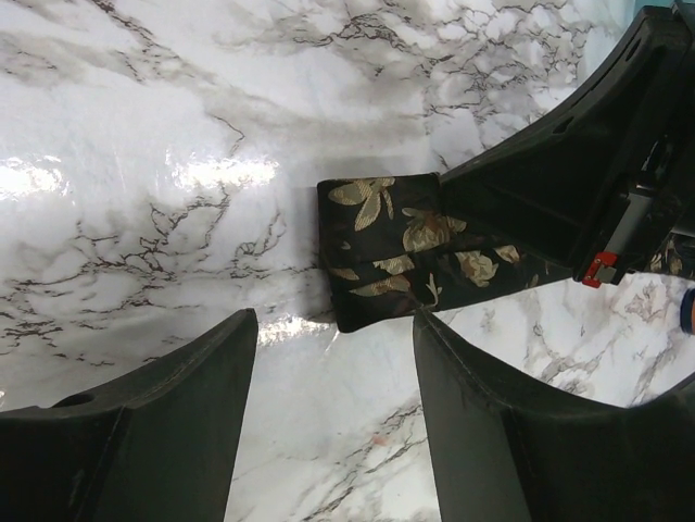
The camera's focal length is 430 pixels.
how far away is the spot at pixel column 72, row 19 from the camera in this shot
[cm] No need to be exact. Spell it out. fourteen centimetres
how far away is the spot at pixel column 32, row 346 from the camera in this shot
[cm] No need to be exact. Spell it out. fourteen centimetres
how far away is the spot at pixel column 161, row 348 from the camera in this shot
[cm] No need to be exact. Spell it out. sixteen centimetres
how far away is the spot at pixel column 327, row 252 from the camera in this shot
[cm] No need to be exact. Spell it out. twenty centimetres
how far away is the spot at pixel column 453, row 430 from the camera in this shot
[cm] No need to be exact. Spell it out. nine centimetres
